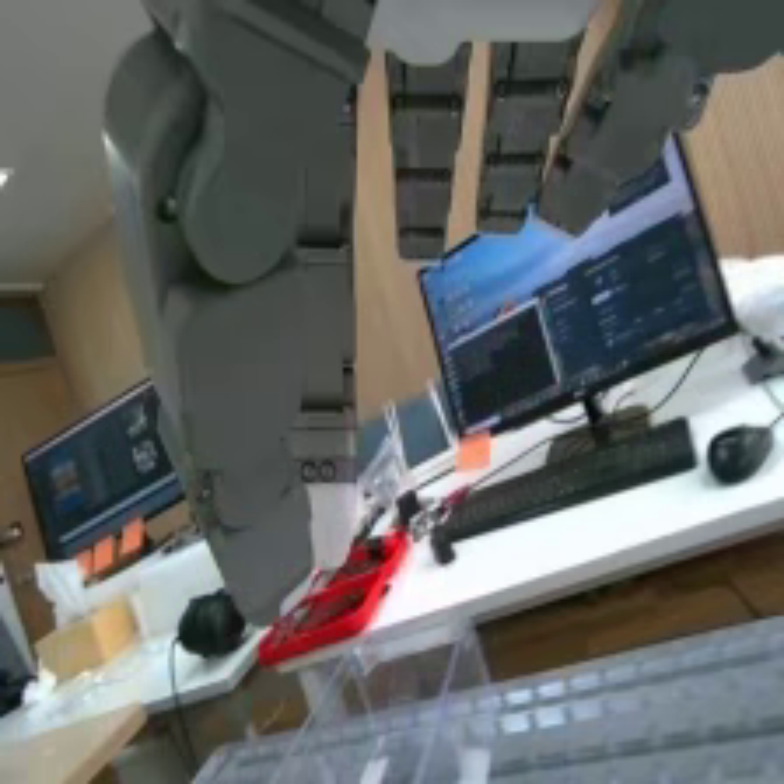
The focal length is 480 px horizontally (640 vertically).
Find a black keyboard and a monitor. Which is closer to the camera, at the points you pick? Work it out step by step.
Black keyboard: at (666, 449), depth ~ 73.5 cm
Monitor: at (544, 320), depth ~ 97.4 cm
Comparison: 73.5 < 97.4
Closer to the camera: black keyboard
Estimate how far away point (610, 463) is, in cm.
79.7
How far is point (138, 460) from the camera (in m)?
1.807
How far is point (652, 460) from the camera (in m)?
0.727
